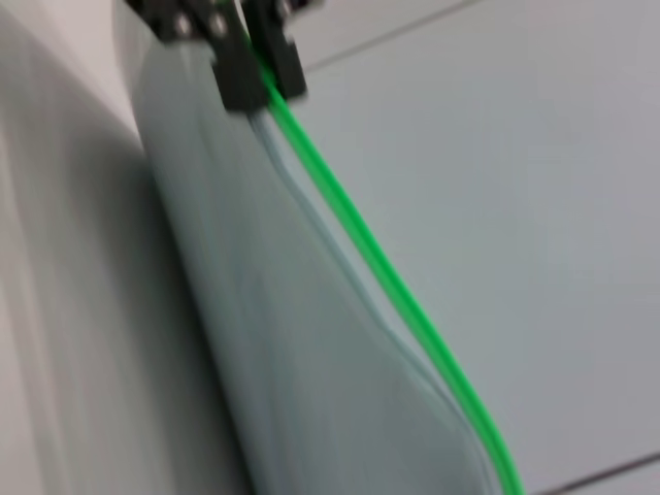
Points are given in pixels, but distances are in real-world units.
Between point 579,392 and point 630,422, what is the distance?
1.35 inches

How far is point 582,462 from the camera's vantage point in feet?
1.288

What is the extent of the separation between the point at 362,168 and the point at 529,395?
0.674 ft

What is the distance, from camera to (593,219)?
0.440 meters

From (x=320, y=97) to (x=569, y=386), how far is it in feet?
0.952

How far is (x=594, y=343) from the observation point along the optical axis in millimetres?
413

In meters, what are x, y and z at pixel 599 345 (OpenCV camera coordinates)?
(0.172, 0.064, 0.412)

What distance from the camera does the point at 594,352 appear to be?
1.350 ft

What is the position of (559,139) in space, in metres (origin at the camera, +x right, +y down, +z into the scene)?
(0.164, -0.081, 0.465)

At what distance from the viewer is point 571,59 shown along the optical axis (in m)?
0.483

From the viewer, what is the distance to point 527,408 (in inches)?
16.04

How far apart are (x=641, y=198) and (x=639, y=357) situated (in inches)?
4.37

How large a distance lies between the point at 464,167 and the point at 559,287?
112 millimetres

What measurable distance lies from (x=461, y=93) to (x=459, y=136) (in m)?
0.038

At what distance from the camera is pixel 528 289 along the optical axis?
0.432 meters

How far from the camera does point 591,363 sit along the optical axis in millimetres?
410

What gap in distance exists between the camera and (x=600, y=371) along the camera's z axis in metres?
0.407

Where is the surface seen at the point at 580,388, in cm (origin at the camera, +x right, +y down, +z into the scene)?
(15.7, 9.0, 40.6)
